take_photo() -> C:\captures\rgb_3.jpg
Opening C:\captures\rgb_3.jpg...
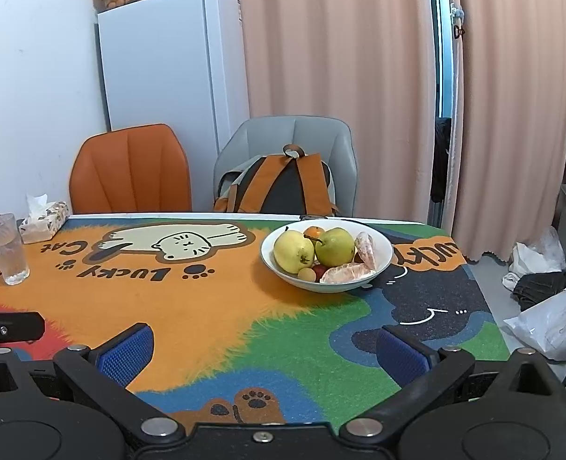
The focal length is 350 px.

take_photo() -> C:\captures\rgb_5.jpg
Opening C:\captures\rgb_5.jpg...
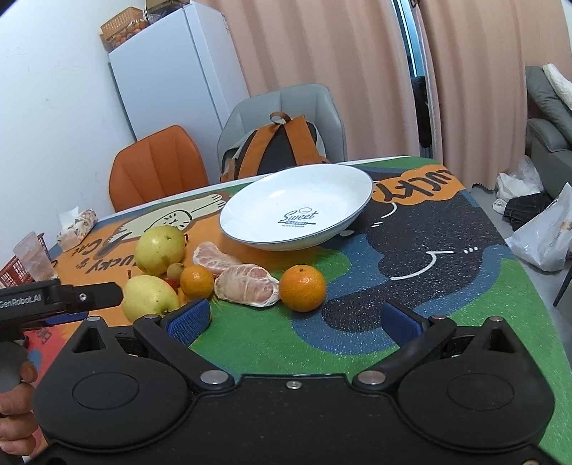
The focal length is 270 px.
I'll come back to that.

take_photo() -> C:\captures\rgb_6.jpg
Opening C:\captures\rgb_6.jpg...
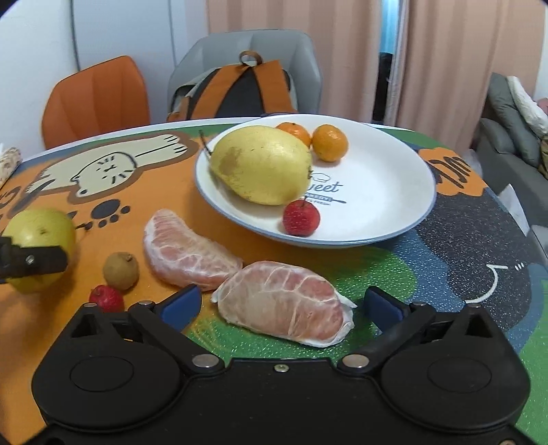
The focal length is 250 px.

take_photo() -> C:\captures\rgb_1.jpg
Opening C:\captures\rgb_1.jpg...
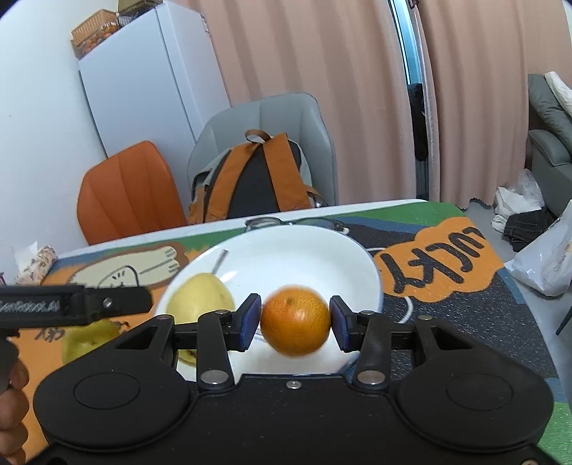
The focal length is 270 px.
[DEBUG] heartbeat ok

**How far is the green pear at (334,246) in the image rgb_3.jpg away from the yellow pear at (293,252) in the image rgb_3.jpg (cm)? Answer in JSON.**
{"result_cm": 6.0}

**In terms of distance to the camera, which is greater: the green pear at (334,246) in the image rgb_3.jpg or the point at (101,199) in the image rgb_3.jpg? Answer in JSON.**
{"result": "point at (101,199) in the image rgb_3.jpg"}

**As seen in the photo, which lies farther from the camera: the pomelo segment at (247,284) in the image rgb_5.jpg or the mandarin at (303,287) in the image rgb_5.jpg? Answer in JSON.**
{"result": "pomelo segment"}

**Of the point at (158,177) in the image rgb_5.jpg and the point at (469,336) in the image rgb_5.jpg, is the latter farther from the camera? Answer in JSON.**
{"result": false}

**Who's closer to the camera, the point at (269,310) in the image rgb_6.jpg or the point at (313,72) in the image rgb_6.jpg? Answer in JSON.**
{"result": "point at (269,310) in the image rgb_6.jpg"}

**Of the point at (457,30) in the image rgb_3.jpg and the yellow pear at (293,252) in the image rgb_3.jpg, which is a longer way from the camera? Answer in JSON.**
{"result": "point at (457,30) in the image rgb_3.jpg"}

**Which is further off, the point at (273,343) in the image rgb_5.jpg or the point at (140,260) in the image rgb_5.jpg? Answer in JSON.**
{"result": "point at (140,260) in the image rgb_5.jpg"}

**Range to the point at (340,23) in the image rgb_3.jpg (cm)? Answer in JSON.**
{"result_cm": 146.2}

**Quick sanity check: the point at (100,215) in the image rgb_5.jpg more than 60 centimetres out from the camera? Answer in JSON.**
{"result": true}

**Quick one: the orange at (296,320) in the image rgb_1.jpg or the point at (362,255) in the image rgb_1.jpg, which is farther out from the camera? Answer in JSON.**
{"result": "point at (362,255) in the image rgb_1.jpg"}

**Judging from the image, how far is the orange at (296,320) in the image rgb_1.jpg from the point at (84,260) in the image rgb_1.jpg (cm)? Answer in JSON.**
{"result_cm": 59.0}

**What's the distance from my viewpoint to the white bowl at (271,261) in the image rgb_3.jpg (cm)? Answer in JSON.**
{"result_cm": 52.7}

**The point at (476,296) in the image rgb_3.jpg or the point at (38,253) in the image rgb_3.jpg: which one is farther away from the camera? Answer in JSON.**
{"result": "point at (38,253) in the image rgb_3.jpg"}

